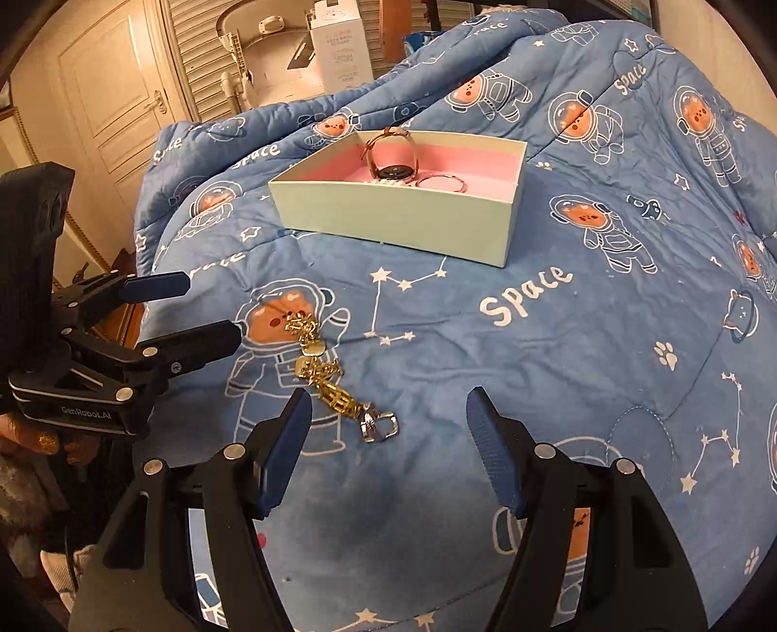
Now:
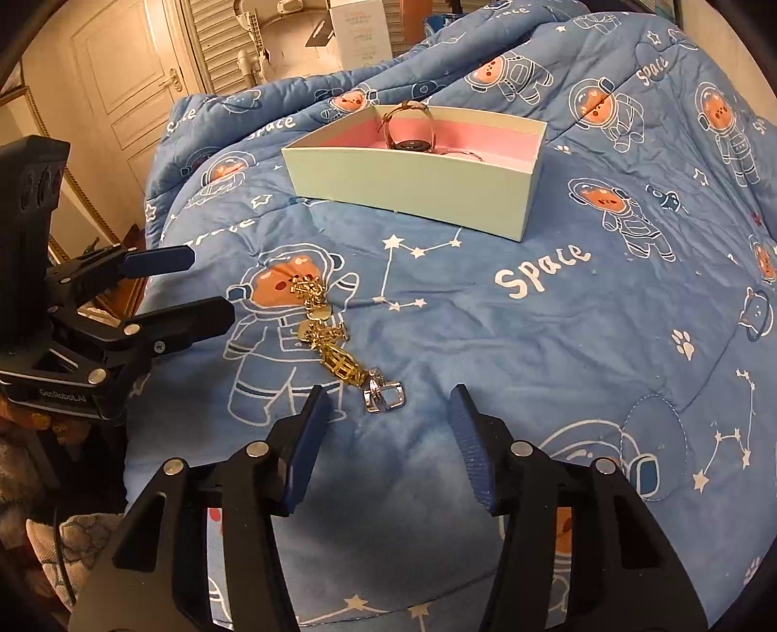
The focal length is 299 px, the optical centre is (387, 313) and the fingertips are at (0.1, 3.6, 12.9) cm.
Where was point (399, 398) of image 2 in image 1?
[393, 427]
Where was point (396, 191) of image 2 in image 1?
[381, 224]
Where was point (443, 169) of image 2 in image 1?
[427, 202]
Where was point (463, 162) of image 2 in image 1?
[445, 194]
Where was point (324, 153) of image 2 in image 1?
[309, 187]
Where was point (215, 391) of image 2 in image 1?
[222, 426]
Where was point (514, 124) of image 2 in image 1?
[494, 146]
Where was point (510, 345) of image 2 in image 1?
[495, 372]
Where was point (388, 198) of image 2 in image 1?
[374, 230]
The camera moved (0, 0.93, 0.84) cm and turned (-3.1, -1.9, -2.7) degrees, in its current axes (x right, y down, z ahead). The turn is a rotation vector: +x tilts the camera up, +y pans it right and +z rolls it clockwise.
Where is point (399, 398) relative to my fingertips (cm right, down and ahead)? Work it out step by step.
In image 1: (393, 427)
Lens distortion: too large to triangulate
Depth by eye ≈ 12.1 cm
Right of the camera = (x - centre x) × depth / focal length = (399 - 387) × 12.1 / 299 = 0.5 cm
Down from the camera = (y - centre y) × depth / focal length = (398 - 313) × 12.1 / 299 = 3.4 cm
From the fingertips = (right, down, depth) - fingertips = (0.5, 3.4, 12.1) - (0.1, 3.6, 12.9) = (0.4, -0.2, -0.8) cm
Between the fingers? yes
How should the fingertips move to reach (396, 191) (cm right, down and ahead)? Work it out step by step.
In image 1: (381, 224)
Lens distortion: too large to triangulate
Depth by eye ≈ 19.4 cm
Right of the camera ≈ 0.6 cm
Down from the camera ≈ -8.4 cm
From the fingertips = (right, down, depth) - fingertips = (0.6, -8.4, 19.4) - (0.1, 3.6, 12.9) = (0.5, -12.0, 6.5) cm
Between the fingers? no
